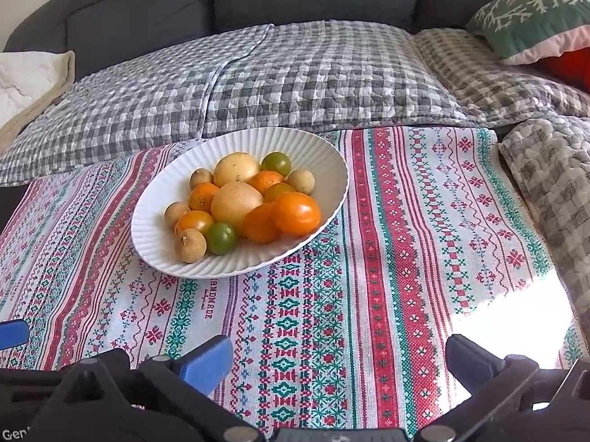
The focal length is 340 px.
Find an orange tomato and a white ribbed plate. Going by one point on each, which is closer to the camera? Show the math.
Orange tomato: pixel (297, 215), depth: about 23.7 cm
White ribbed plate: pixel (310, 153), depth: about 33.2 cm
Depths: 23.7 < 33.2
Answer: orange tomato
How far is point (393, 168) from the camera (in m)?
0.352
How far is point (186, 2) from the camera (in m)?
0.667
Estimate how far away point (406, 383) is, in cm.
21.0
